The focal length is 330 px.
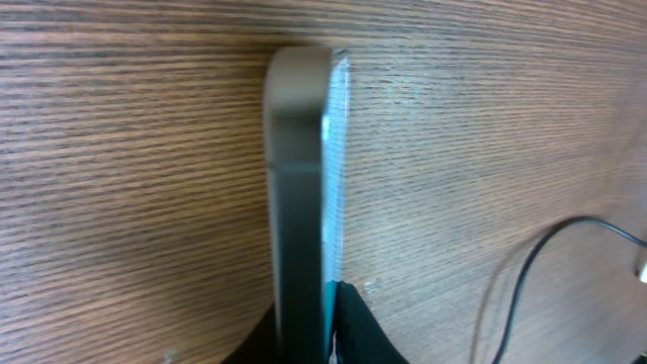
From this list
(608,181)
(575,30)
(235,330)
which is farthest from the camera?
(608,181)

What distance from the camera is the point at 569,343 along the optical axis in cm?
34.0

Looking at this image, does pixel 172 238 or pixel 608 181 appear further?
pixel 608 181

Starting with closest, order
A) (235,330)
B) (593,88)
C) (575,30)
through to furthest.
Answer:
(235,330) < (575,30) < (593,88)

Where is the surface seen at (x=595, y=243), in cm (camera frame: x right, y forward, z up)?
(22.7, 27.1, -5.0)

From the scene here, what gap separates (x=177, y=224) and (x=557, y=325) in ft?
1.144

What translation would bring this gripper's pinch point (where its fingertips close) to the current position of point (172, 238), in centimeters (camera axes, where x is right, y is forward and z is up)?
(-4.4, 0.2, 1.7)

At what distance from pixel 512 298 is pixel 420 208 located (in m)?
0.140

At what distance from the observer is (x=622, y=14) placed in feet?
0.559

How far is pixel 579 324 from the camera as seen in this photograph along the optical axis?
33.1 cm

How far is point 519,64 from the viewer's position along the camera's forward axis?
145mm

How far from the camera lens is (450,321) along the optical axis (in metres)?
0.197

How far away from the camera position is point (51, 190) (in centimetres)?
7.9

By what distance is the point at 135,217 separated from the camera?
0.297 ft

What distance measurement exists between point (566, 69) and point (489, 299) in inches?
5.64

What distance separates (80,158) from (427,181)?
4.81 inches

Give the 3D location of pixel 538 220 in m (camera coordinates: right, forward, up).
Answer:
(0.136, 0.207, -0.024)

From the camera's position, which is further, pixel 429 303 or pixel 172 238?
pixel 429 303

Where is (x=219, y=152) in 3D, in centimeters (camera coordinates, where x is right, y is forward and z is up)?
(-3.0, 9.5, 0.9)

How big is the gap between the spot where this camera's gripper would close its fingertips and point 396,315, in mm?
90

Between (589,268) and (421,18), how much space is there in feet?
0.974

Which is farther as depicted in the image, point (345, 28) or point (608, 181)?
point (608, 181)

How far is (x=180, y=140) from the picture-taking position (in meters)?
0.089

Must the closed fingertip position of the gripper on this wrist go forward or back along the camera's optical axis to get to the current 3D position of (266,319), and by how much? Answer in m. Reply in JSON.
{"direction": "back", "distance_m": 0.025}

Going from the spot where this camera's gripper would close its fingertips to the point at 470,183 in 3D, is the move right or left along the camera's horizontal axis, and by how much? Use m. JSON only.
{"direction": "right", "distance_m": 0.072}

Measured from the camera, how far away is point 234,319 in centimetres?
11.9
